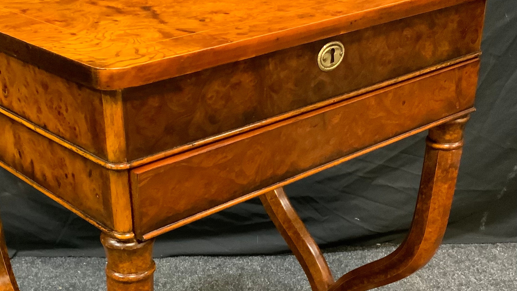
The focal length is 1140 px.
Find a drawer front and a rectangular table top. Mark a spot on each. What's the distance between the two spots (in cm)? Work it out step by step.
Drawer front: at (293, 80), depth ≈ 137.2 cm
Rectangular table top: at (192, 10), depth ≈ 140.7 cm
Offset across the image ≈ 15.3 cm
Depth offset = 140.7 − 137.2 = 3.5 cm
Straight-line distance = √(offset across the image² + depth offset²) = √(15.3² + 3.5²) = 15.7 cm
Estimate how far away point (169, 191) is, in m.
1.317
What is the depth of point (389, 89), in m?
1.489
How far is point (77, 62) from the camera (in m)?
1.222
